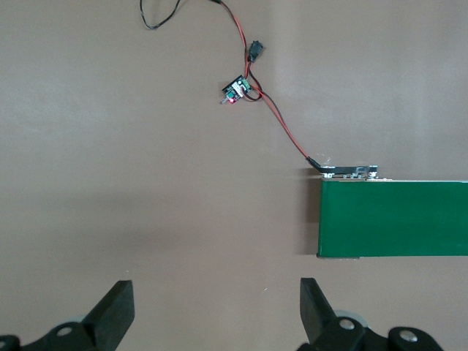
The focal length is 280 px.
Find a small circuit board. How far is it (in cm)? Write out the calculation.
Pixel: (236, 89)
Endpoints: (221, 101), (246, 82)
Apparent size = √((246 − 221)² + (101 − 82)²) = 31 px
True size ≈ 6.3 cm
Distance from the camera = focal length × true size ÷ apparent size = 280 × 6.3 ÷ 31 = 56.9 cm
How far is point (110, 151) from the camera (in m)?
0.580
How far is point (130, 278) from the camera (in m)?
0.614
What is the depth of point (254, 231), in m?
0.610
